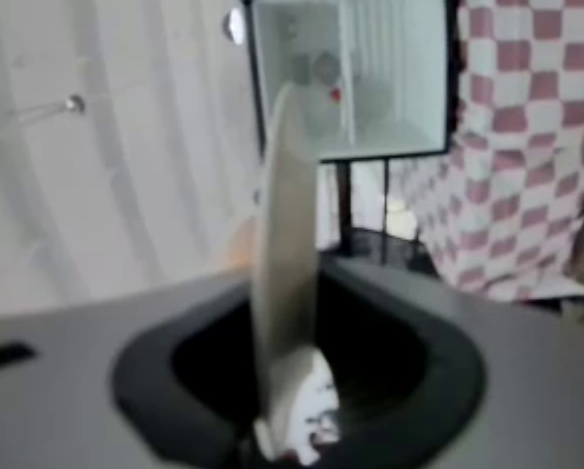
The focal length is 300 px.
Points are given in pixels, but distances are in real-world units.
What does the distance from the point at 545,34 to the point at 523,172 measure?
299 millimetres

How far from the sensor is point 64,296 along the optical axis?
281.0 centimetres

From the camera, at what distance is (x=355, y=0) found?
592 millimetres

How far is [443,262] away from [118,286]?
3.908 metres

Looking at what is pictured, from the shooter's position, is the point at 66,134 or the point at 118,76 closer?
the point at 66,134

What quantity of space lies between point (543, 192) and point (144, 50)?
4.480 metres

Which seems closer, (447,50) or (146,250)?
(447,50)

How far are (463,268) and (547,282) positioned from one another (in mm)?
278

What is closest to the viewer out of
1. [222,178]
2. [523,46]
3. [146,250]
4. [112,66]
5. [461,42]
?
[523,46]

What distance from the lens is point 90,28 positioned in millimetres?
2429

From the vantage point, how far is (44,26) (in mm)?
1915

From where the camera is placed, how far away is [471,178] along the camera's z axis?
23.74 inches

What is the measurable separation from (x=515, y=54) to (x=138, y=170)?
4231mm

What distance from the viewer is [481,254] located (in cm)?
71.3

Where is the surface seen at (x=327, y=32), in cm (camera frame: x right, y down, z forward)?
(9.4, -51.0, 64.9)

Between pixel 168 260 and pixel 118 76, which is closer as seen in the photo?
pixel 118 76

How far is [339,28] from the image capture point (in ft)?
2.097

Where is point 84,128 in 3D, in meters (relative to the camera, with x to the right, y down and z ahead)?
(-2.277, -0.972, 2.782)

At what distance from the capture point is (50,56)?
6.914 ft

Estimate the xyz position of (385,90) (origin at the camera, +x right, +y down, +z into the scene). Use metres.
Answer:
(0.262, -0.378, 0.732)

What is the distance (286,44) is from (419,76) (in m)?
0.369

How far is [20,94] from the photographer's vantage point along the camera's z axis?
193.6 centimetres

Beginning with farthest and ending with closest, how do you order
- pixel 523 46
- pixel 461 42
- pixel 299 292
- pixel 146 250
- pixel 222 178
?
pixel 222 178 → pixel 146 250 → pixel 461 42 → pixel 523 46 → pixel 299 292
